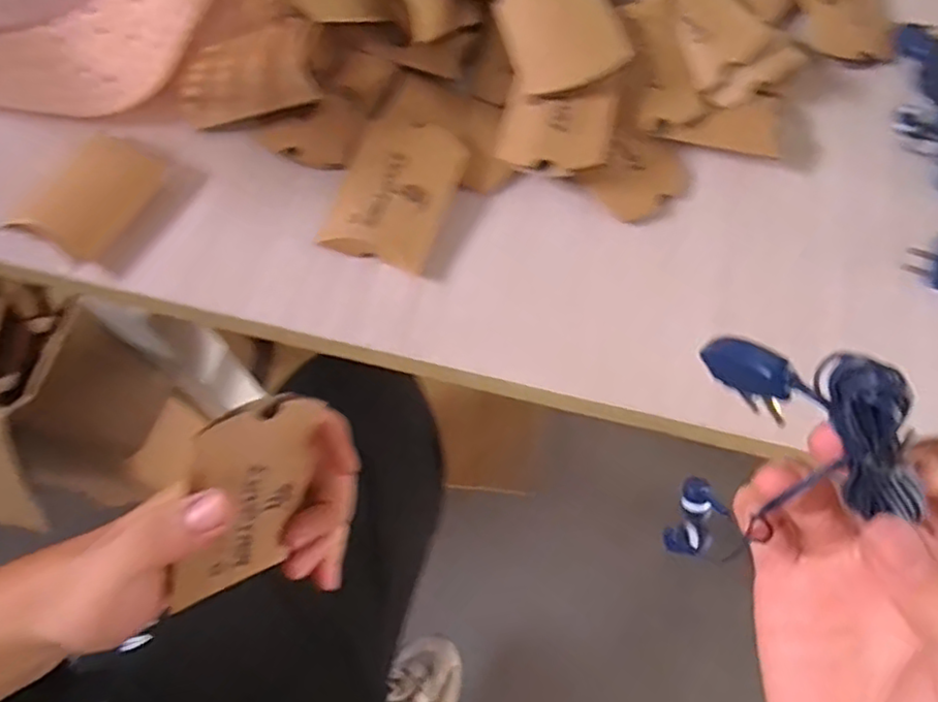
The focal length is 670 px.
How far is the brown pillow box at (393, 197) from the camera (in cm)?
36.8
